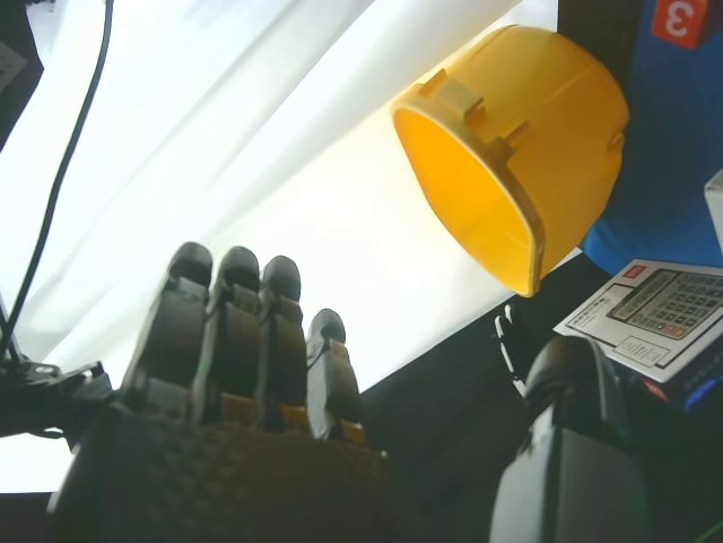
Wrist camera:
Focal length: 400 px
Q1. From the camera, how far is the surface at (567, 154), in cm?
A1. That's 26.6 centimeters.

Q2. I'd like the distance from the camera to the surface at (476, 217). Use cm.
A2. Roughly 48.5 centimeters.

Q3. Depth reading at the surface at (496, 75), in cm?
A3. The surface at (496, 75) sits about 26.1 centimeters away.

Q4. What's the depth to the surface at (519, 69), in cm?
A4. 26.1 centimeters, roughly.

